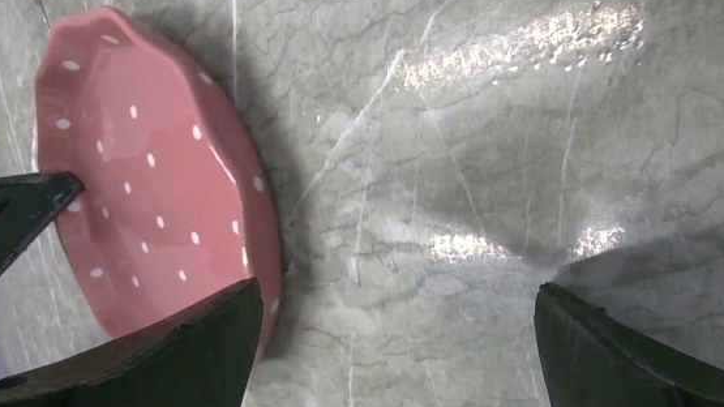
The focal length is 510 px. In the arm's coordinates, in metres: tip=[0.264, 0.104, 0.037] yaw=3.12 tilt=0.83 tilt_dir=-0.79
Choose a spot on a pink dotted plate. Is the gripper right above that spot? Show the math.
Pink dotted plate: at (172, 222)
Where the gripper would land: (448, 263)
Offset right in the image ≈ -0.157 m
Offset up in the image ≈ -0.014 m (measured in the arm's xy plane; from this camera angle, the point appears above the landing spot)
Image right, in the arm's axes = (cos(yaw), sin(yaw)) = (cos(3.12), sin(3.12)) = (-1.000, 0.022)
Image up, in the arm's axes = (-sin(yaw), cos(yaw)) = (-0.022, -1.000)
Move = offset right × image right + offset up × image up = -0.157 × (-1.000, 0.022) + (-0.014) × (-0.022, -1.000) = (0.157, 0.011) m
New position = tip + move = (0.264, 0.104) + (0.157, 0.011) = (0.421, 0.115) m
Length of the move = √(0.157² + 0.011²) = 0.157 m
Lined up (within 0.02 m)? 0.157 ≥ 0.02, so no
